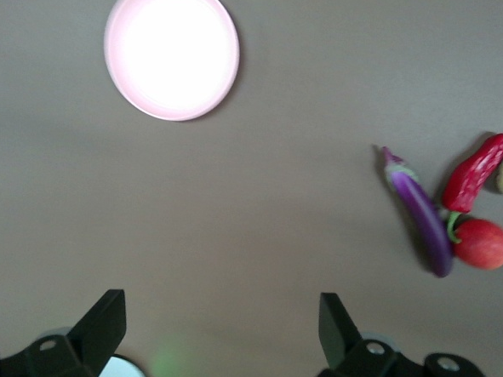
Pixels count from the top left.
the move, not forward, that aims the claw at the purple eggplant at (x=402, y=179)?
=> right 9.9 in / up 1.7 in
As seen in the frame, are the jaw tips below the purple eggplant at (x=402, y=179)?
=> yes
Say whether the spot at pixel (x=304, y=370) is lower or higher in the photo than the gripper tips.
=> lower
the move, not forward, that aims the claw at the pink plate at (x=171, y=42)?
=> left 3.9 in / up 9.8 in
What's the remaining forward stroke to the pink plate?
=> ~14.1 in
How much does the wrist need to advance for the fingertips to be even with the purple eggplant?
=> ~13.4 in
